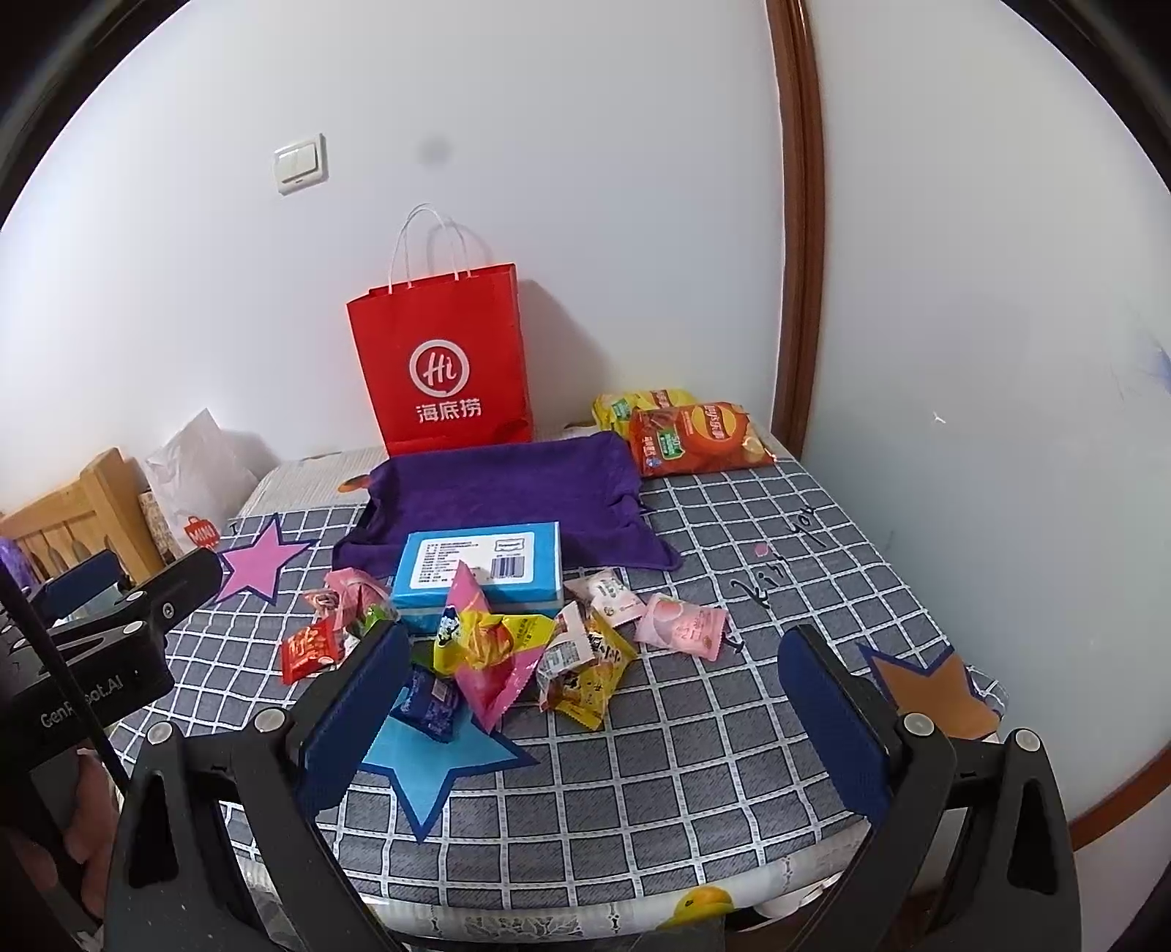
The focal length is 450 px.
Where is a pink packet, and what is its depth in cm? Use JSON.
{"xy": [681, 626], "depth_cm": 38.0}
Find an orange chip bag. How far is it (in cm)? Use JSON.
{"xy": [701, 438], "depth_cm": 59.3}
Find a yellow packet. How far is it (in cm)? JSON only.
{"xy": [583, 692], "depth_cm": 32.3}
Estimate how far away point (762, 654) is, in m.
0.358
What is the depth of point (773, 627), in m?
0.381
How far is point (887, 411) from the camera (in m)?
0.554
